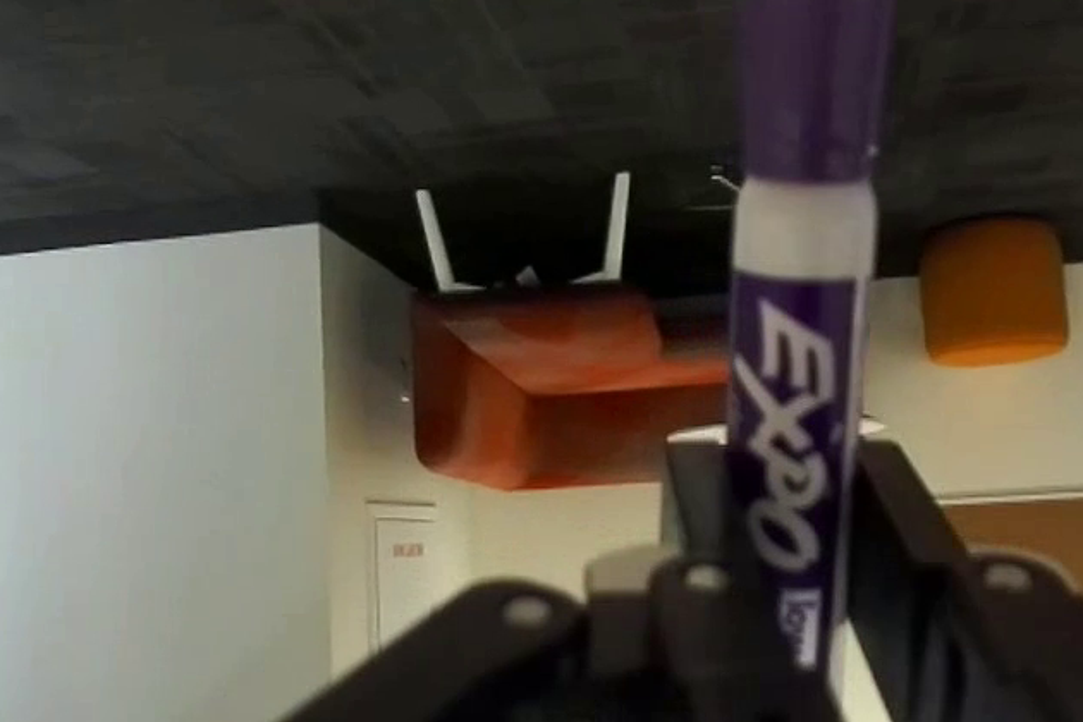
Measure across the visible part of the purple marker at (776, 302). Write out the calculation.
Real span: about 1.6 cm
Opposite edges: (729, 301), (863, 306)
Span in pixels = sqrt((863 - 729)^2 + (306 - 301)^2) = 134 px
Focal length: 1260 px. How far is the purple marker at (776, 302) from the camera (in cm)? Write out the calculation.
Depth = focal length * real span / span in pixels = 1260 * 1.6 / 134 = 15.0 cm
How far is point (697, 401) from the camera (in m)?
4.463
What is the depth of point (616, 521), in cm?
468.7
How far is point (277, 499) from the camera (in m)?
3.562
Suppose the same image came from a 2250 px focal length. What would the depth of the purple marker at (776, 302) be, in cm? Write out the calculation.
Depth = focal length * real span / span in pixels = 2250 * 1.6 / 134 = 26.9 cm
